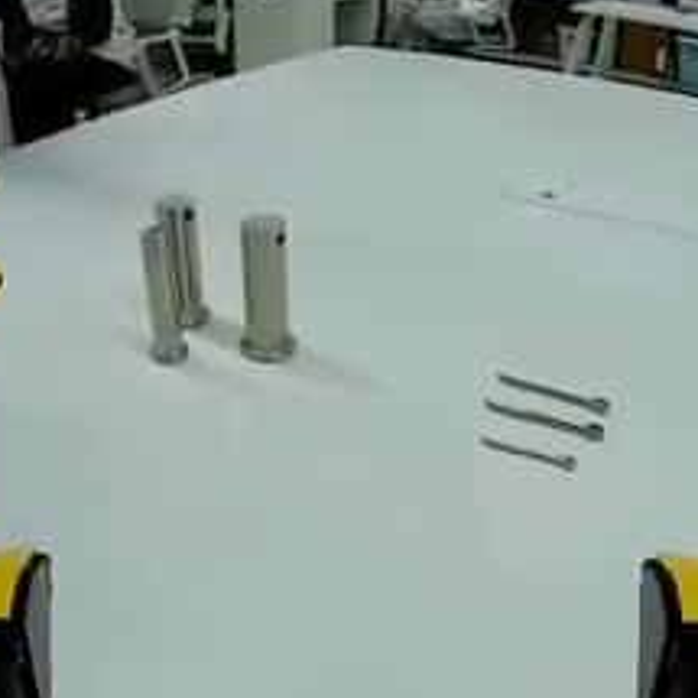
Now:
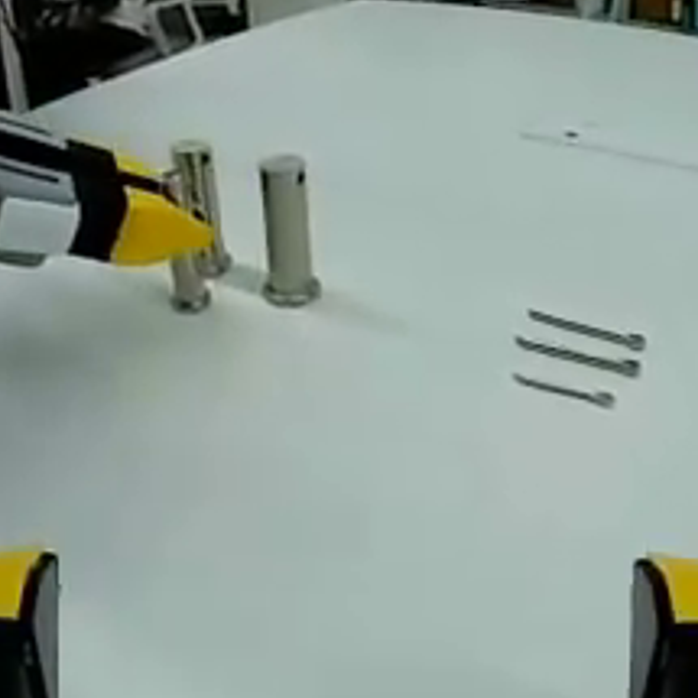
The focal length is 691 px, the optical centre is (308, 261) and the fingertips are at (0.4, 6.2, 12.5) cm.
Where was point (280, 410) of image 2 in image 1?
[254, 465]
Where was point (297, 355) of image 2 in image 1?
[272, 410]
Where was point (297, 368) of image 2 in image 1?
[272, 423]
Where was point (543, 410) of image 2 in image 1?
[511, 473]
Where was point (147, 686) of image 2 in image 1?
out of view
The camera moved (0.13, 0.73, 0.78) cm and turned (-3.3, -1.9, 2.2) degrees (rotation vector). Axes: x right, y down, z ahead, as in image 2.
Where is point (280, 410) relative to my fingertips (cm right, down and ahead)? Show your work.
Same point in image 1: (254, 465)
Lens distortion: too large to triangulate
Depth: about 24.4 cm
Right of the camera = (x - centre x) * depth / focal length = (280 - 308) * 24.4 / 691 = -1.0 cm
Down from the camera = (y - centre y) * depth / focal length = (410 - 261) * 24.4 / 691 = 5.3 cm
From the fingertips = (right, down, depth) - fingertips = (-1.0, 5.3, 24.4) - (0.4, 6.2, 12.5) = (-1.4, -0.9, 11.9) cm
Between the fingers? no
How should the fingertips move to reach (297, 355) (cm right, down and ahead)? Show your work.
Same point in image 1: (272, 410)
Lens distortion: too large to triangulate
Depth: about 27.2 cm
Right of the camera = (x - centre x) * depth / focal length = (297 - 308) * 27.2 / 691 = -0.4 cm
Down from the camera = (y - centre y) * depth / focal length = (355 - 261) * 27.2 / 691 = 3.7 cm
From the fingertips = (right, down, depth) - fingertips = (-0.4, 3.7, 27.2) - (0.4, 6.2, 12.5) = (-0.8, -2.5, 14.7) cm
Between the fingers? no
